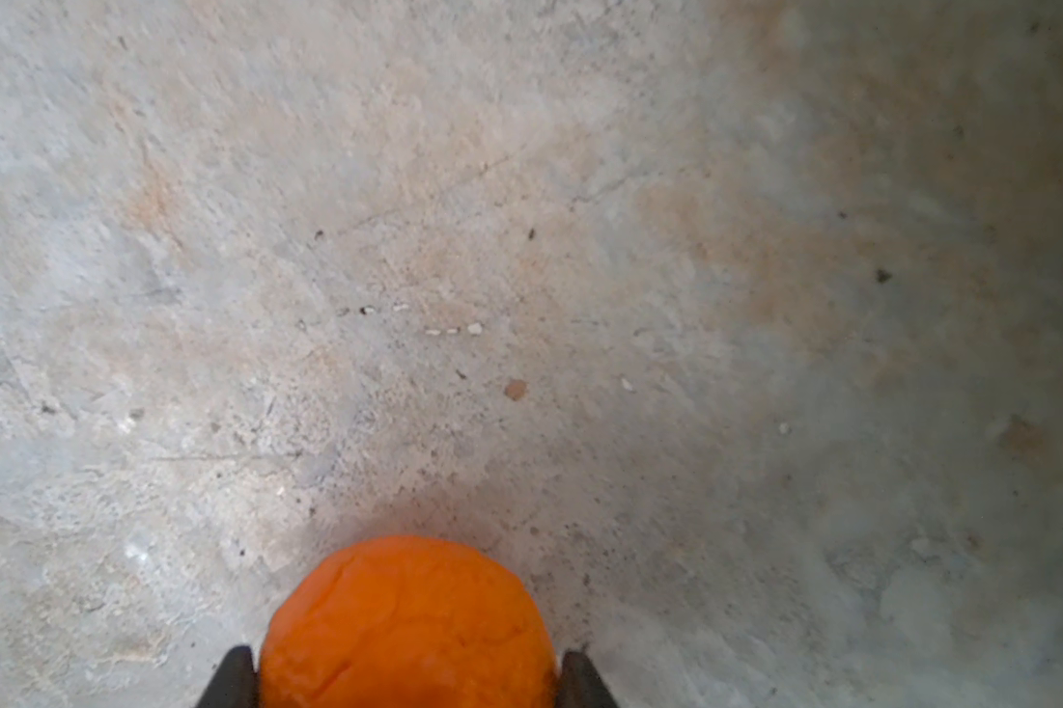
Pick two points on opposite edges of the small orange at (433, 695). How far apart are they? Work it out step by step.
True span ≈ 3.8 cm
Edges: (260, 695), (554, 695)
Span in the image = 554 − 260 = 294 px
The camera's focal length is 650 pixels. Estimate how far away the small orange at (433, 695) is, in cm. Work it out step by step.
Depth = focal length × true span ÷ span in the image = 650 × 3.8 ÷ 294 = 8.4 cm
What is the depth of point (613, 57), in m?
0.106
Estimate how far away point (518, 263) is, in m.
0.110
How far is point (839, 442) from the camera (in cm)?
11.3
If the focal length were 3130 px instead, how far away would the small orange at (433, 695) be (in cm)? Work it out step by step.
Depth = focal length × true span ÷ span in the image = 3130 × 3.8 ÷ 294 = 40.5 cm
